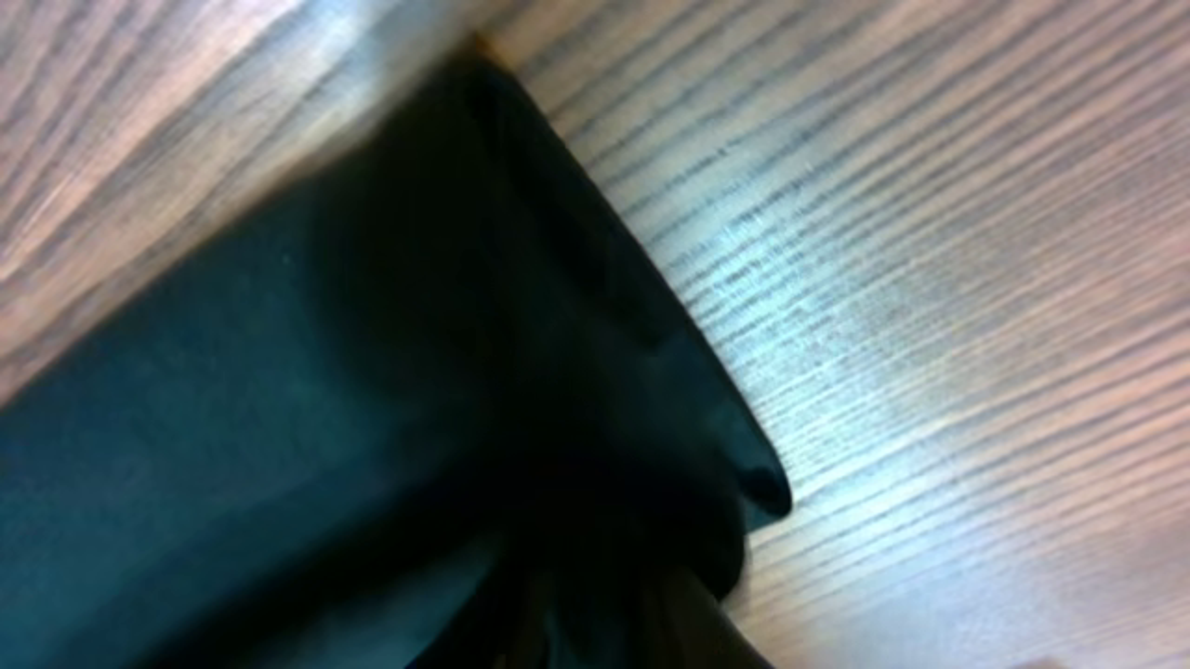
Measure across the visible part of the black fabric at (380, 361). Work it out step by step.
True size ≈ 14.1 cm
Edge pixels: (60, 361), (716, 361)
Size in the image = 716 - 60 = 656 px
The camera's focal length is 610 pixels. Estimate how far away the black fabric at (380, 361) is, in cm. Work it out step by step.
Depth = focal length · true size / size in the image = 610 · 14.1 / 656 = 13.1 cm
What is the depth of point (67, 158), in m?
0.10
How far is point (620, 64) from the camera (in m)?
0.10
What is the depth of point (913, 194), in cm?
11.5
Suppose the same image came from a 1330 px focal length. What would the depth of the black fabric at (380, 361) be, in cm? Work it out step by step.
Depth = focal length · true size / size in the image = 1330 · 14.1 / 656 = 28.6 cm
